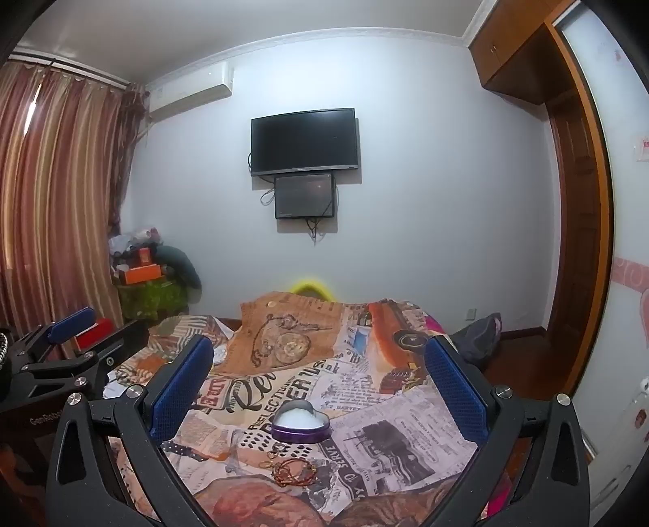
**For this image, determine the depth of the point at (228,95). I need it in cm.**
156.8 centimeters

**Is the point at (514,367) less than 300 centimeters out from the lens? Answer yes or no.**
Yes

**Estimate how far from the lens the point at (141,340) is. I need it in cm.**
12.3 centimeters

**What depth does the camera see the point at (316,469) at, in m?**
0.276 meters

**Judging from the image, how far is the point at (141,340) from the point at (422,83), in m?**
2.053 meters

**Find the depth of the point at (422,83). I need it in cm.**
134.1 centimeters

